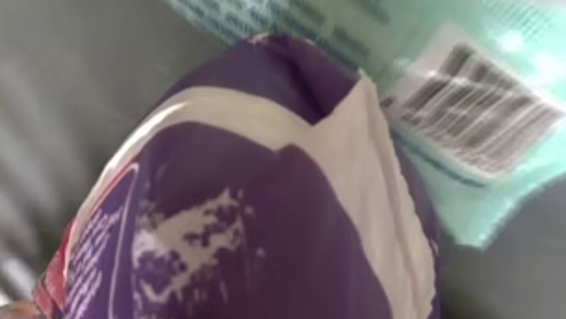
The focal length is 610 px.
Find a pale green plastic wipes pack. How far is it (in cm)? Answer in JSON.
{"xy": [518, 80], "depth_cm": 10.2}
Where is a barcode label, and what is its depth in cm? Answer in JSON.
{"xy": [472, 110], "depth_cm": 10.6}
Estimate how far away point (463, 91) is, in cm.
10.5
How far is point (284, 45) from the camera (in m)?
0.09
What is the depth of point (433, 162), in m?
0.11
